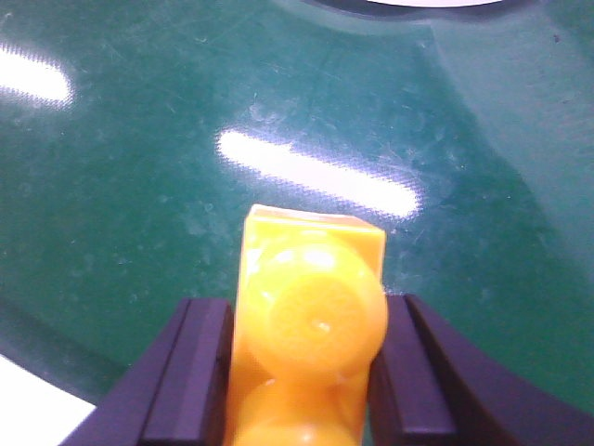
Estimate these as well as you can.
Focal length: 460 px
### Please give the three-axis offset from the jaws to the yellow plastic two-stud brick at pixel [311, 280]. Use mm. Roughly is fine.
right: 2, up: 25, back: 22

